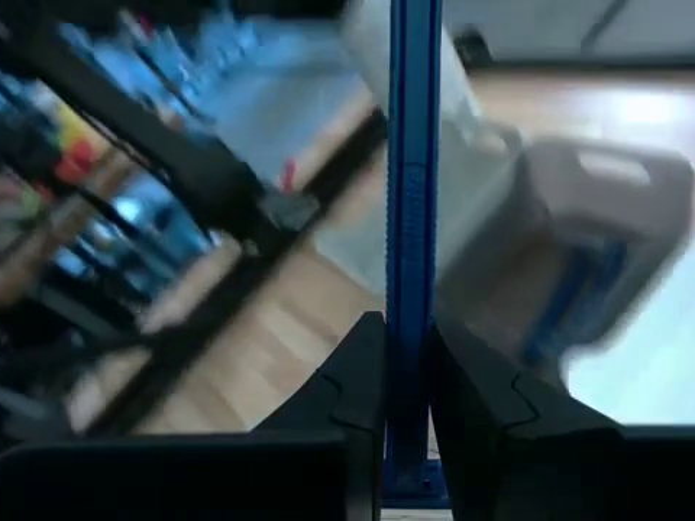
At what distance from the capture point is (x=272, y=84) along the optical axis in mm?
3510

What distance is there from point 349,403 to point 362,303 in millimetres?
444

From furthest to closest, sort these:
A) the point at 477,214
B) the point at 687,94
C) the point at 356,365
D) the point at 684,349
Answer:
the point at 687,94, the point at 477,214, the point at 684,349, the point at 356,365

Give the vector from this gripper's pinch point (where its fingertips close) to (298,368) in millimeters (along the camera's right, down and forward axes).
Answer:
(-66, 95, 391)

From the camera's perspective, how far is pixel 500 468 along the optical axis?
0.060 metres

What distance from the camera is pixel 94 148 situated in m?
1.551

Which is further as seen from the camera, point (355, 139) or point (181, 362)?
point (355, 139)

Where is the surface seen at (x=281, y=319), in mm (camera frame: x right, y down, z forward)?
(-78, 70, 568)

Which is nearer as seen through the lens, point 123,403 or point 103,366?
point 123,403

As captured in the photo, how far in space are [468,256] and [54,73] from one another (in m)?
0.463

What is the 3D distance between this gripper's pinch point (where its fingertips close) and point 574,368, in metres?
0.194

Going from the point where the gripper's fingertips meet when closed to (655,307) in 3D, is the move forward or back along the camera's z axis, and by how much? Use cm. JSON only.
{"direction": "forward", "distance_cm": 17.6}

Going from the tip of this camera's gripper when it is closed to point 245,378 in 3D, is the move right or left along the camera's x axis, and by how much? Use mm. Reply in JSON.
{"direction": "left", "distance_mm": 130}

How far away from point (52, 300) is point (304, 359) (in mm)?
1269

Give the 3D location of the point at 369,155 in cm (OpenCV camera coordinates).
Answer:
(3.3, -15.0, 67.4)

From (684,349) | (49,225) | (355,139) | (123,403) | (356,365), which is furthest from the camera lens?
(49,225)

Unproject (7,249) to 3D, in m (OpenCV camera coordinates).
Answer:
(-1.059, -0.034, 1.510)

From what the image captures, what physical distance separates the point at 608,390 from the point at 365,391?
0.252m

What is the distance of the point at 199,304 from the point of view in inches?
26.05

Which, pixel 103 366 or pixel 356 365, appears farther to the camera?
pixel 103 366

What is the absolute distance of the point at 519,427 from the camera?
58 millimetres

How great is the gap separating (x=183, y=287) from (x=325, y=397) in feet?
2.359

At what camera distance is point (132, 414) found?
1.930 ft

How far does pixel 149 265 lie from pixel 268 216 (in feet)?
6.966

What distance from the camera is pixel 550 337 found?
1.167ft

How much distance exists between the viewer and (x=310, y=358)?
0.501 m

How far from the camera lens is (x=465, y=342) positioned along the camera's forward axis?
8.6 centimetres
